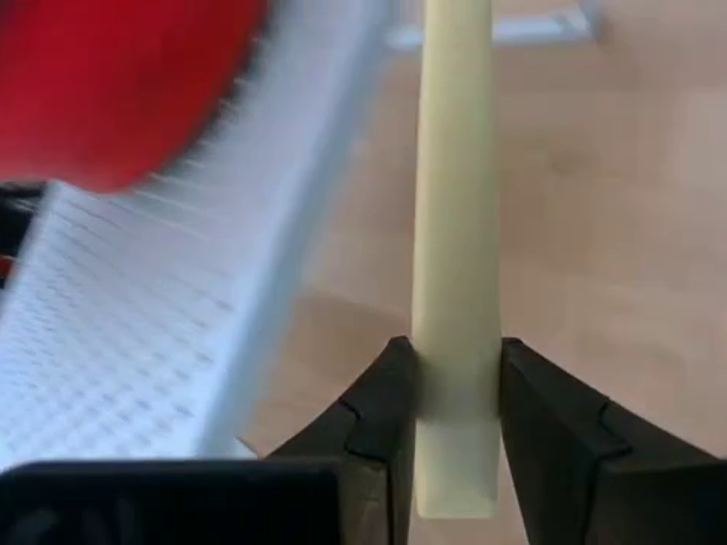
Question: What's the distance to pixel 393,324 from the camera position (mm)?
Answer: 276 millimetres

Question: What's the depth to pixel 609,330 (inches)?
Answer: 7.8 inches

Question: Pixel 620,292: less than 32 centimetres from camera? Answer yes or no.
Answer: yes

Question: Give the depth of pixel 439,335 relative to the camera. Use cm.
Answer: 9.7 centimetres

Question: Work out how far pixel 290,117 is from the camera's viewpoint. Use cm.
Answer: 14.8 centimetres

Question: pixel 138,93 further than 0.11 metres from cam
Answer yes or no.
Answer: yes

